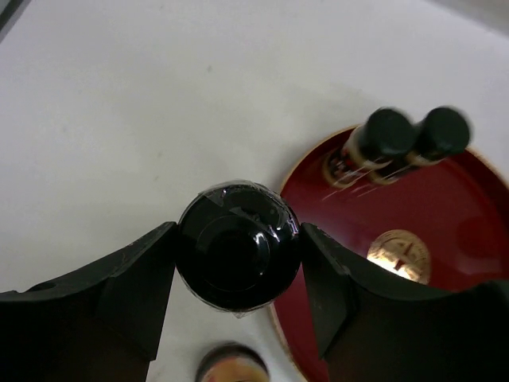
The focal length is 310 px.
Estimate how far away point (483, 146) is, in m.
0.373
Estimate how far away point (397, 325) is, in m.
0.054
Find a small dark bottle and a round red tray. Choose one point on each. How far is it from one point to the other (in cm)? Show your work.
Small dark bottle: pixel (386, 138), depth ≈ 23.3 cm
Round red tray: pixel (444, 214), depth ≈ 34.3 cm
Gap in the image plane ≈ 13.1 cm
Depth gap = 34.3 − 23.3 = 11.0 cm
Total distance = √(gap in the image plane² + depth gap²) = √(13.1² + 11.0²) = 17.1 cm
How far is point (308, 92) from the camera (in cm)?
35.6
